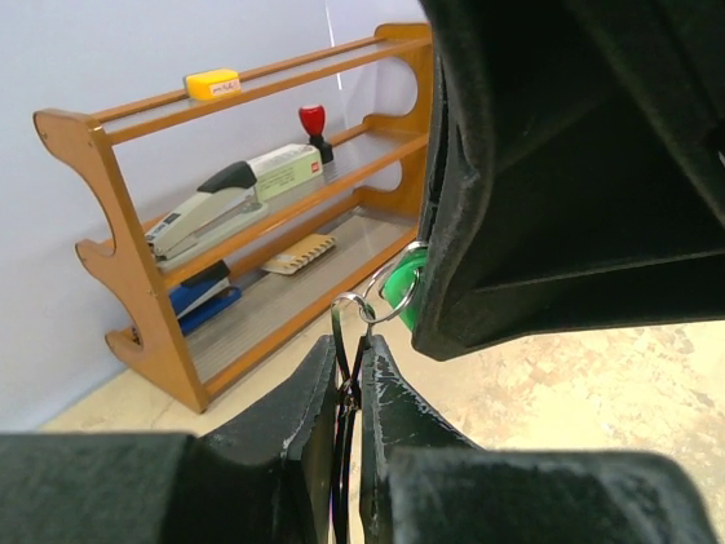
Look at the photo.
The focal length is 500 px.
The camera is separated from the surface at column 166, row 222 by 488 millimeters.
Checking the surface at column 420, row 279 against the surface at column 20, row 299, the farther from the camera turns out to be the surface at column 20, row 299.
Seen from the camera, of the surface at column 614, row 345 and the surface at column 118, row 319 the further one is the surface at column 118, row 319.
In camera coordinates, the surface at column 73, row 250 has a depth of 575 millimeters.
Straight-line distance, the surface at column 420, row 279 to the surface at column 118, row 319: 610 millimeters.
